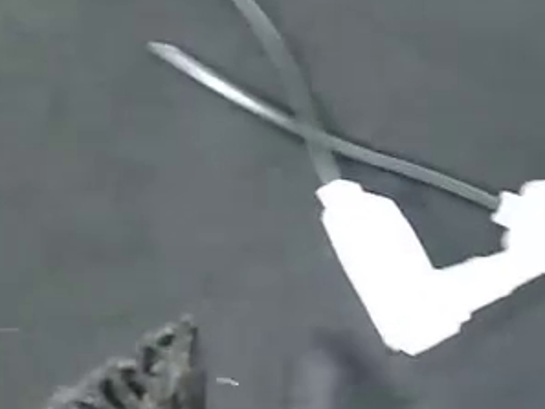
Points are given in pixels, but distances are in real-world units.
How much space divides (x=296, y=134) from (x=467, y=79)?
6.2 cm

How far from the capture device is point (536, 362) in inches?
11.39

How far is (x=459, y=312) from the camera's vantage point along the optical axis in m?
0.284

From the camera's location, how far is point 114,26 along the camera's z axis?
27.4 centimetres

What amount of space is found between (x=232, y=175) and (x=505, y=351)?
11.3cm

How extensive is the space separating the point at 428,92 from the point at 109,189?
0.370ft

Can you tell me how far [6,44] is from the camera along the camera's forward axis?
0.270 m

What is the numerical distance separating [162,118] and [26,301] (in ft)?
0.245

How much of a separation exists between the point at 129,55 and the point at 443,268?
0.128 meters

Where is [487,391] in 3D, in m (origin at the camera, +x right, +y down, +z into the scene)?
(0.074, 0.065, 0.288)

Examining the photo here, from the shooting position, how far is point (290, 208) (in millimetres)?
281

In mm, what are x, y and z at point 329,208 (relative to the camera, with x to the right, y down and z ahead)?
(19, 1, 282)

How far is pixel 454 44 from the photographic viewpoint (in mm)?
287

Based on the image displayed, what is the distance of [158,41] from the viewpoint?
0.275m

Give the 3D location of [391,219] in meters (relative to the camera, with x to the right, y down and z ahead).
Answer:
(0.041, 0.005, 0.284)

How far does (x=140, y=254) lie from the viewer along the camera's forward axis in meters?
0.276

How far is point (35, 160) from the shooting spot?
272 millimetres

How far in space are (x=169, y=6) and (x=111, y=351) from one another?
11.5cm
